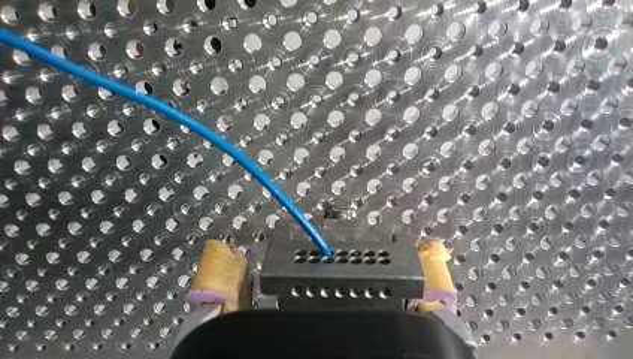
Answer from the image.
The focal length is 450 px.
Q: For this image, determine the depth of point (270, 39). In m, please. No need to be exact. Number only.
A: 0.23
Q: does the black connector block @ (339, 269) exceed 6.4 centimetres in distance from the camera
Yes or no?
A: Yes
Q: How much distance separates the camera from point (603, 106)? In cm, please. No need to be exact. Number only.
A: 24
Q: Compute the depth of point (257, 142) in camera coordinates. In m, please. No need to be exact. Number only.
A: 0.25
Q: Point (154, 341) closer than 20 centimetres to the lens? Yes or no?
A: No
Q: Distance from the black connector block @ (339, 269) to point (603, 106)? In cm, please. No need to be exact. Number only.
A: 19
